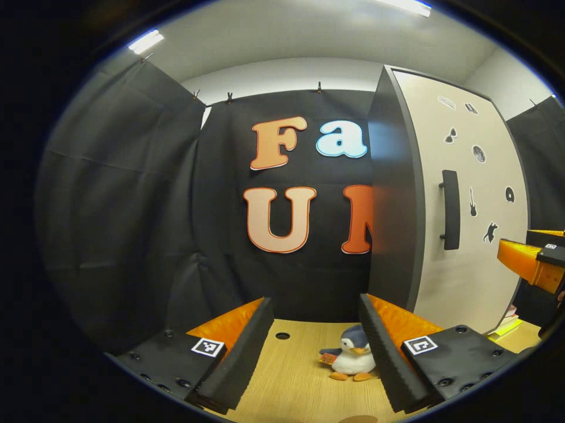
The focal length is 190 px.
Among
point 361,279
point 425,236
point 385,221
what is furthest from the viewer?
point 361,279

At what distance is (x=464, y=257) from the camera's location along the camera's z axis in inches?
8.41

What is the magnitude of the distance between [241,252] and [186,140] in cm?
75.8

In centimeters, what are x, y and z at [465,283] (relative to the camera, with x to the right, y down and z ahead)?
(34.9, 16.5, 20.7)

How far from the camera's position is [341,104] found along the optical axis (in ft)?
2.901

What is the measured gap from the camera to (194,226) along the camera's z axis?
907 mm

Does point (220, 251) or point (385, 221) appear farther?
point (220, 251)

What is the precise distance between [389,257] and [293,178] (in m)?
0.612

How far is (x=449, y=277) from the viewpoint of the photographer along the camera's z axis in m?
0.221

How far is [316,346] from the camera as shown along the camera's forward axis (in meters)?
0.516

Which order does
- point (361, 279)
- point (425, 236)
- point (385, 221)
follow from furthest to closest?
1. point (361, 279)
2. point (385, 221)
3. point (425, 236)

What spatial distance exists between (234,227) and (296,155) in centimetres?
51.2

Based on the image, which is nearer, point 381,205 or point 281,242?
point 381,205

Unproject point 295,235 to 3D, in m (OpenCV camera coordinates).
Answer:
(0.059, 0.126, 0.848)

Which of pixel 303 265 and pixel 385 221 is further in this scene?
pixel 303 265

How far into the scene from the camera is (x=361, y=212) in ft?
2.502

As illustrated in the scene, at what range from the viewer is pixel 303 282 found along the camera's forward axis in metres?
0.821

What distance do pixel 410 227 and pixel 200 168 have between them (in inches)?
39.52

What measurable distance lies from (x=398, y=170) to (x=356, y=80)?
42.01 inches

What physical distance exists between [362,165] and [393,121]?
48.5cm

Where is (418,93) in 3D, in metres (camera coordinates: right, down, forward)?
(0.294, -0.319, 0.265)

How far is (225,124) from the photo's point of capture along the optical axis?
38.84 inches

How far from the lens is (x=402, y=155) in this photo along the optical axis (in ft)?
1.041
